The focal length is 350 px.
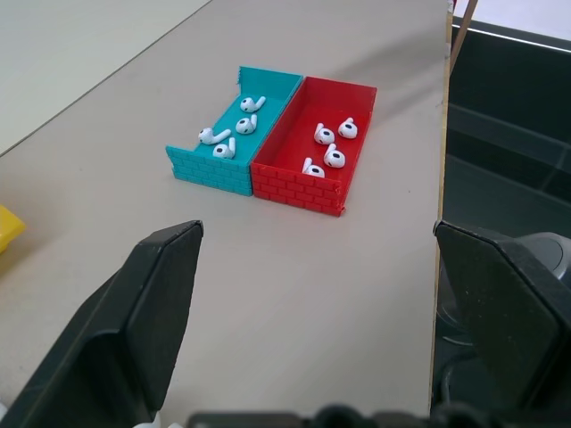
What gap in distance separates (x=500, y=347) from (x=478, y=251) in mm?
21

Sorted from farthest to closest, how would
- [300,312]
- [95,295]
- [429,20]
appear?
1. [429,20]
2. [300,312]
3. [95,295]

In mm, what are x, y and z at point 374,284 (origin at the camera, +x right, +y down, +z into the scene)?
(57, 44, 226)

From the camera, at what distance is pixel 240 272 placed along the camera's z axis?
231 millimetres

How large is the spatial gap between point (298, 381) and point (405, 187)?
0.571 ft

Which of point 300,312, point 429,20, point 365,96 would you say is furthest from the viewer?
point 429,20

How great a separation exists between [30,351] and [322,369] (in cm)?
16.5

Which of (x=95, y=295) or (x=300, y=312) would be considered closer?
(x=95, y=295)

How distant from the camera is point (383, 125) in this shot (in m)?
0.34

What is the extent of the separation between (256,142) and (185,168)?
0.245ft

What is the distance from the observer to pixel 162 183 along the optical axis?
28.8cm

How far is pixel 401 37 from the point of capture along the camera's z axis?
0.48 meters

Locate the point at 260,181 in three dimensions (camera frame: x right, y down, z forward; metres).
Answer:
(-0.019, -0.026, 0.264)

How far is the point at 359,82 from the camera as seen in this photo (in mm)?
394

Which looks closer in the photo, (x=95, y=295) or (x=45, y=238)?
(x=95, y=295)

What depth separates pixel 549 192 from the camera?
1059 mm

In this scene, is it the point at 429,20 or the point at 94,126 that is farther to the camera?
the point at 429,20

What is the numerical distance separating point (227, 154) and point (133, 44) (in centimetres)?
28.5

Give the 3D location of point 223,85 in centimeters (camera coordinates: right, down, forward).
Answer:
(-6.9, -14.7, 39.1)

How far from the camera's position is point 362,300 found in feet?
0.72

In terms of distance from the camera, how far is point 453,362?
0.20 meters

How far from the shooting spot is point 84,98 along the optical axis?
1.225 ft

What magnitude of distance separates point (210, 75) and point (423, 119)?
24.2cm
